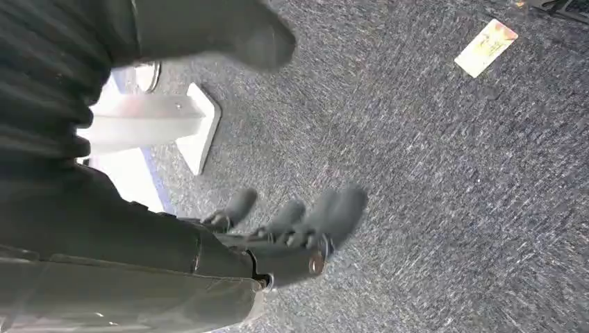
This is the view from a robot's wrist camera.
Q1. Please tell me the depth of pixel (294, 71) as seen from the camera.
A1. ~98.2 centimetres

Q2. What's the distance from my viewpoint to pixel (108, 138)?
A2. ~113.1 centimetres

Q3. What's the straight distance from pixel (294, 71) over to pixel (108, 138)?
A3. ~75.0 centimetres

